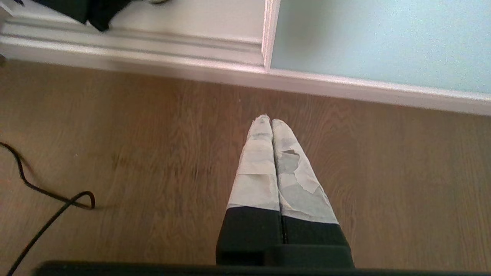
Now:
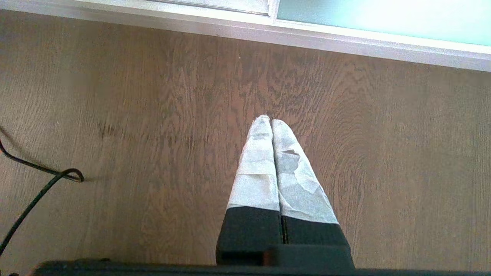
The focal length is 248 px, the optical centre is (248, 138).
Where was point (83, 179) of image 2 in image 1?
[93, 205]
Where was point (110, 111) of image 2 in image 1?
[124, 145]
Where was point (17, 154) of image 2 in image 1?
[35, 183]
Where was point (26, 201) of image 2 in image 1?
[36, 228]
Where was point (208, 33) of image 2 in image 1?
[213, 81]
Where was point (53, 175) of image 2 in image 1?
[65, 203]
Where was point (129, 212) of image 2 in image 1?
[133, 240]
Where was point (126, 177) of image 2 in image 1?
[133, 206]
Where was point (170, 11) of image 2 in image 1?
[183, 63]
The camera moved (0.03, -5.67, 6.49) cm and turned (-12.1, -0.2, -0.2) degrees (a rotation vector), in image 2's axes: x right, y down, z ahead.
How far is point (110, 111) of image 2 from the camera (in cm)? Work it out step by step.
In image 1: (124, 145)
Lens distortion: small
Corrected for the turn = (124, 145) rotated by (12.1, 0.2, 0.2) degrees = (123, 92)
Parallax in y = 92 - 111 = -19 px
Pixels from centre = 92 - 138 = -46 px
Depth = (focal length · move down - pixels from centre · move ahead) / parallax = (248 · (-5.67) - (-46) · 6.49) / (-19) = (-1406.16 - (-298.54)) / (-19) = -1107.62 / (-19) = 58.3 cm
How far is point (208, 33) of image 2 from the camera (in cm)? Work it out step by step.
In image 1: (213, 81)
Lens distortion: small
Corrected for the turn = (213, 81) rotated by (12.1, 0.2, 0.2) degrees = (212, 22)
Parallax in y = 22 - 33 = -11 px
Pixels from centre = 22 - 138 = -116 px
Depth = (focal length · move down - pixels from centre · move ahead) / parallax = (248 · (-5.67) - (-116) · 6.49) / (-11) = (-1406.16 - (-752.84)) / (-11) = -653.32 / (-11) = 59.4 cm
